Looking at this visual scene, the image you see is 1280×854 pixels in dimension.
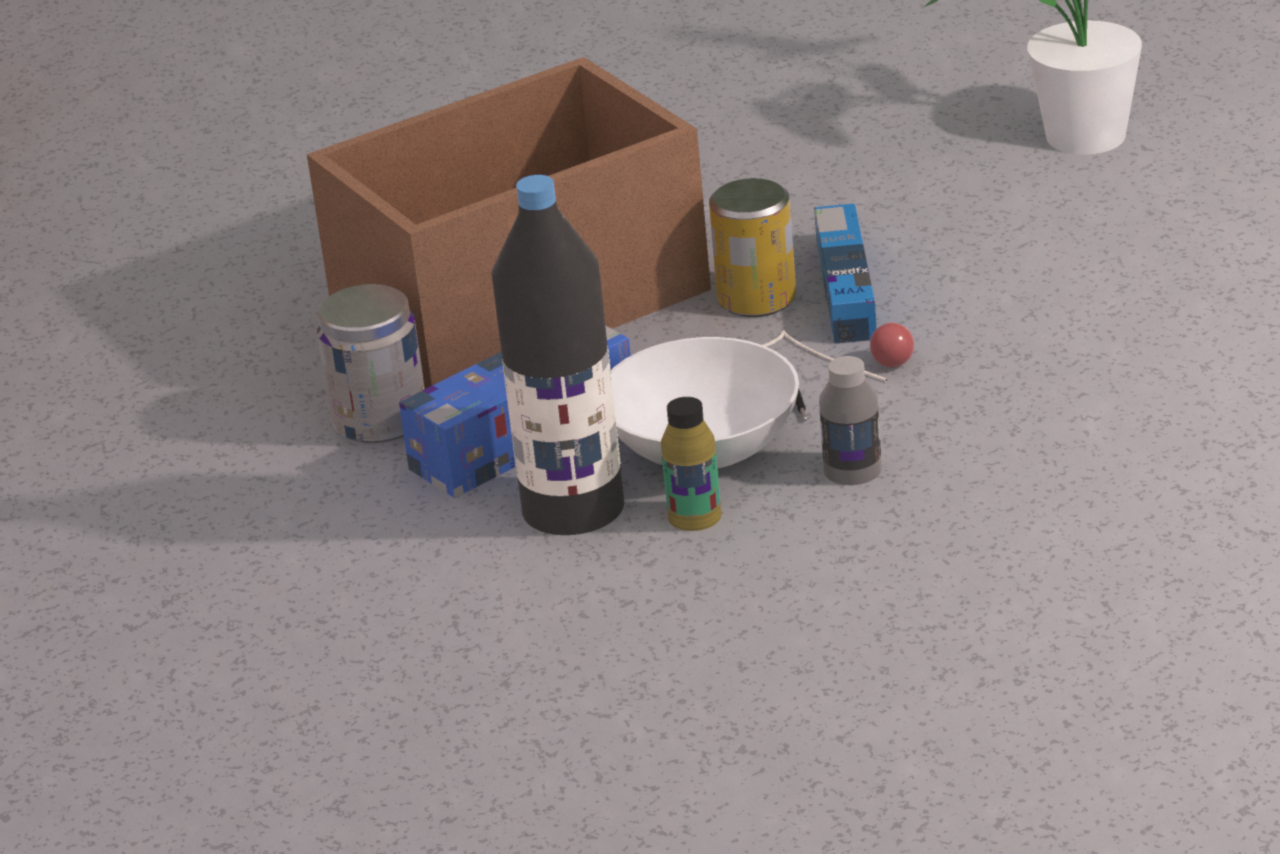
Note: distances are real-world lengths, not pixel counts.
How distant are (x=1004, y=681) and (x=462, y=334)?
2.190 ft

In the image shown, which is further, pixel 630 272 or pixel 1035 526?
pixel 630 272

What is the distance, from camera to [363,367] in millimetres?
2858

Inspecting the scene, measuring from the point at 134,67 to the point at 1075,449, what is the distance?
1.30 m

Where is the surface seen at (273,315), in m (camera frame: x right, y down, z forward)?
(-0.348, -0.106, 3.116)

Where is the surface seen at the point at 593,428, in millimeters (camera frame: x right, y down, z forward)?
(-38, 1, 2711)

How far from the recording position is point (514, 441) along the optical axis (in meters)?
2.74

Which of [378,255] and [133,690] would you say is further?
[378,255]

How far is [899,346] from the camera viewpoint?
2.91m

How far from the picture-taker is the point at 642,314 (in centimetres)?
305.3

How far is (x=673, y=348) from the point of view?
289.7cm

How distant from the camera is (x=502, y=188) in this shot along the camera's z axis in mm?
3141

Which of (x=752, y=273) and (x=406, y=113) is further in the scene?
(x=406, y=113)

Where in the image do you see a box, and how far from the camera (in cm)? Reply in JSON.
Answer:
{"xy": [845, 273], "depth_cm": 300.5}

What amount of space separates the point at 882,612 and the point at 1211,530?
11.26 inches

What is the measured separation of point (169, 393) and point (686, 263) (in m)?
0.49

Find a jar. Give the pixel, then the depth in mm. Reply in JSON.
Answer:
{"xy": [368, 360], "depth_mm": 2854}

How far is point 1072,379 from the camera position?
2.90 meters

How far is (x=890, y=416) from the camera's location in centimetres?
287.0
